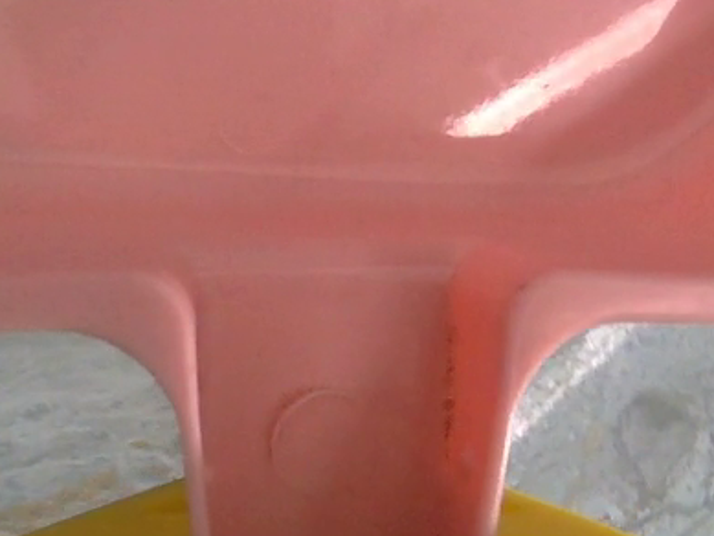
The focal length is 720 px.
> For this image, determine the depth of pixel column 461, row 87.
8.5 centimetres
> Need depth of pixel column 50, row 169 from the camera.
7.8 centimetres
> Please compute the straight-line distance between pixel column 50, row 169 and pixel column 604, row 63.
6.6 centimetres
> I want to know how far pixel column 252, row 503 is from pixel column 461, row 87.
5.2 centimetres
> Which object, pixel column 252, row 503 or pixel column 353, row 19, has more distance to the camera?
pixel column 353, row 19
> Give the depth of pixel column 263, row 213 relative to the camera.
7.1 centimetres
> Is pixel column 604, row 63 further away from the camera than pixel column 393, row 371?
yep
